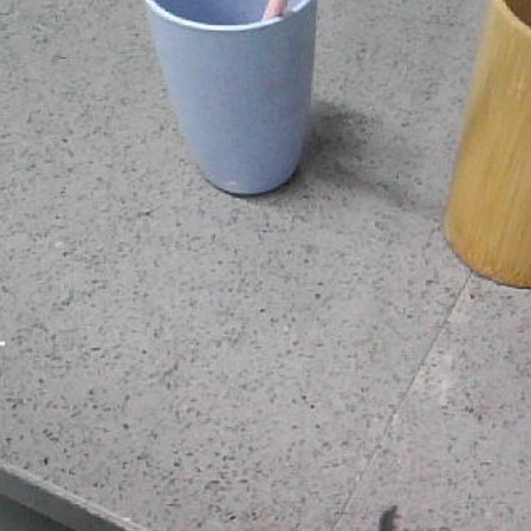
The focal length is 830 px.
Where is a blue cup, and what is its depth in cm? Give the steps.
Location: (236, 66)
Endpoints: (170, 96), (310, 96)
Apparent size = 310 - 170 = 140 px
Real size ≈ 6.6 cm
Distance = focal length × real size / apparent size = 830 × 6.6 / 140 = 39.1 cm
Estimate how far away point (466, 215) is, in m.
0.399
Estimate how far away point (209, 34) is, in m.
0.347
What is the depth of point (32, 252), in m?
0.414
